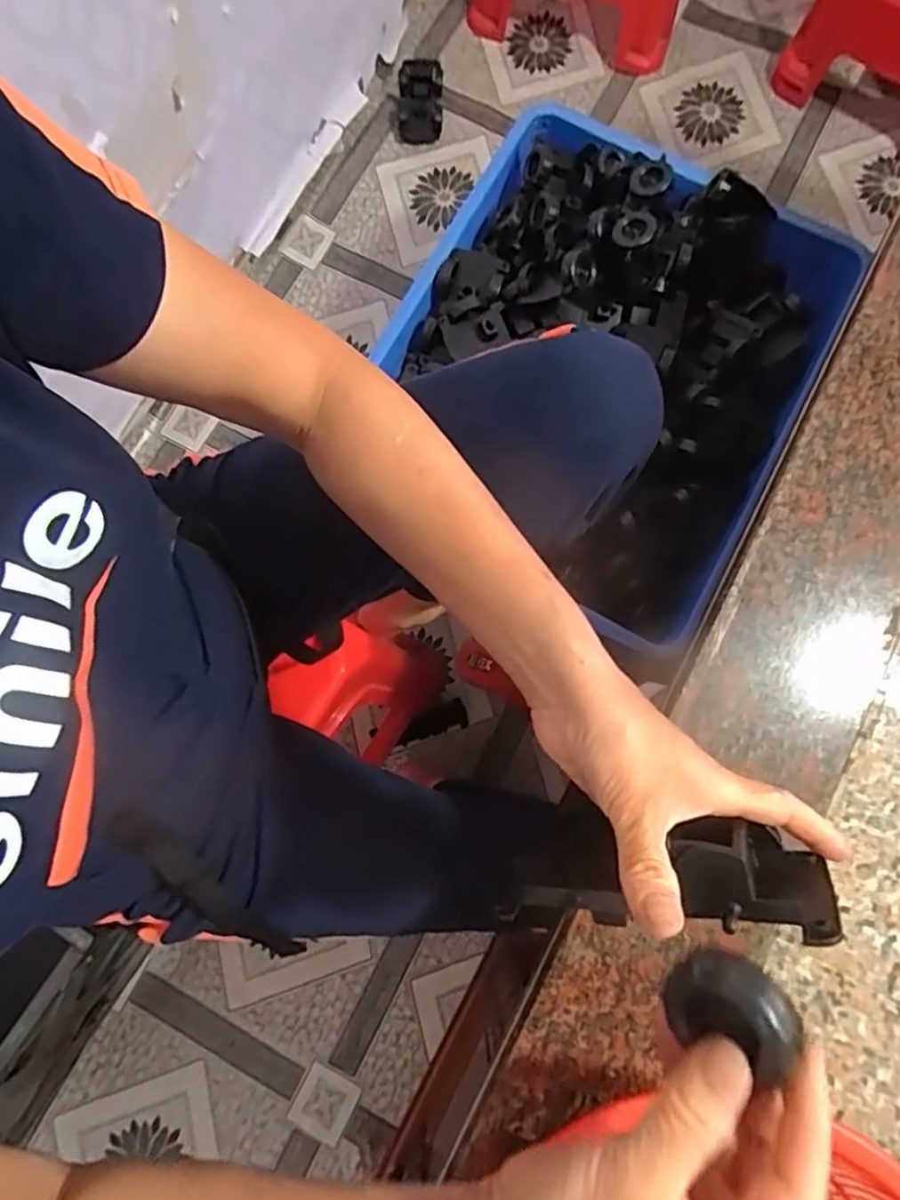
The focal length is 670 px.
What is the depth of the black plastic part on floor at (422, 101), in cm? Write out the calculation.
Edges: (420, 58), (419, 145)
Actual size ≈ 16.6 cm
Size in pixels = sqrt((420 - 419)^2 + (145 - 58)^2) = 87 px
Distance from the camera = focal length * actual size / size in pixels = 670 * 16.6 / 87 = 127.8 cm
